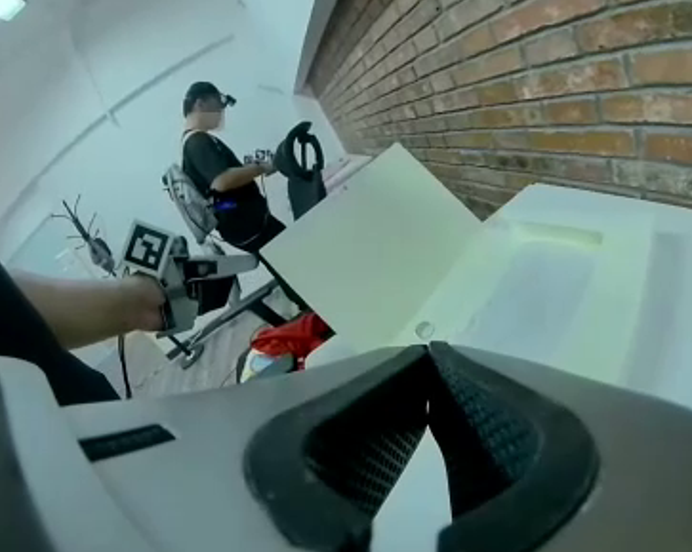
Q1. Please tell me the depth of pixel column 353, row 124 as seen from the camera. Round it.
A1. ~1.64 m.

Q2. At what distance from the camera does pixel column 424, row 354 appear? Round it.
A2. ~0.10 m.

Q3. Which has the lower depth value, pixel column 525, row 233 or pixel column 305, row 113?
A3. Pixel column 525, row 233.

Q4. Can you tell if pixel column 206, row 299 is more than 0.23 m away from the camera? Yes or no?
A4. Yes.

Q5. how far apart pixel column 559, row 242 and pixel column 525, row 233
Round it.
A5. ~0.07 m.

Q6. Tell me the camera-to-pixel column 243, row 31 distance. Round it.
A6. ~1.94 m.

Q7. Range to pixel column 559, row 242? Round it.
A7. ~0.38 m.

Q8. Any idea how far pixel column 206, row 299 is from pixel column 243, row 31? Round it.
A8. ~2.61 m.

